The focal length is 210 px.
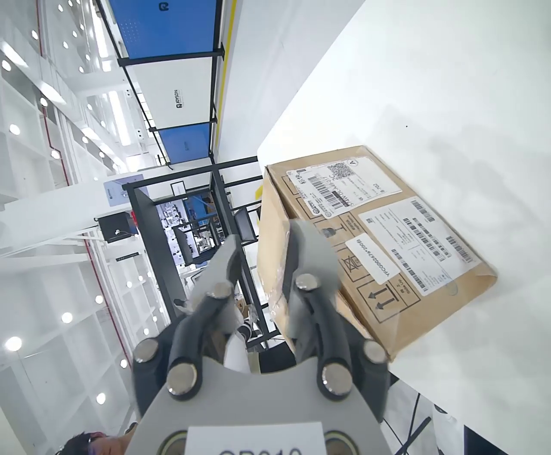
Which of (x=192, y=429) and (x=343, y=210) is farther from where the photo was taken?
(x=343, y=210)

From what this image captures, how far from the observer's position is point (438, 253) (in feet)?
0.70

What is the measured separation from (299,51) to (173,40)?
1.62 meters

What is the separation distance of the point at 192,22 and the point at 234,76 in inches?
24.84

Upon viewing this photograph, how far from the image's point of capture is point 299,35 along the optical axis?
1.24 m

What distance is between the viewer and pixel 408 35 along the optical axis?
0.21 meters

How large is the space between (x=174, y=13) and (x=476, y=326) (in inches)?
112.11

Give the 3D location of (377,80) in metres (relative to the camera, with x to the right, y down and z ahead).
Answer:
(0.142, -0.193, 0.262)

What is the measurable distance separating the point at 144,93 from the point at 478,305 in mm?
3513

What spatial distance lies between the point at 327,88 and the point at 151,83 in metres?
3.03

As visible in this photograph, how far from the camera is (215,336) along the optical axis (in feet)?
0.25

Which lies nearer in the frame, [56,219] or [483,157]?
[483,157]

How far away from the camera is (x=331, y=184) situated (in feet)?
0.83

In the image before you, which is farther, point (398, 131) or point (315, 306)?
point (398, 131)

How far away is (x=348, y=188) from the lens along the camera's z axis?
253mm

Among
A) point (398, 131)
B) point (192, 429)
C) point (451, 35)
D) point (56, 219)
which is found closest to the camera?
point (192, 429)

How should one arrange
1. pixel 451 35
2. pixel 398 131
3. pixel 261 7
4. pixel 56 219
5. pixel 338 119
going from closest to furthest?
pixel 451 35, pixel 398 131, pixel 338 119, pixel 261 7, pixel 56 219

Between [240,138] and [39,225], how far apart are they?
11.244 ft

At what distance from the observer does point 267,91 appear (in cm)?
180.5

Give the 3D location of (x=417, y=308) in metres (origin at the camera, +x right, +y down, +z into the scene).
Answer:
(0.132, 0.072, 0.182)

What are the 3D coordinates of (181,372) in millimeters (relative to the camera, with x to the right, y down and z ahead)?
(-24, 39, 56)

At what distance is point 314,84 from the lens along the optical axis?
37.6 centimetres

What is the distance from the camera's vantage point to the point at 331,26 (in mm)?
1010
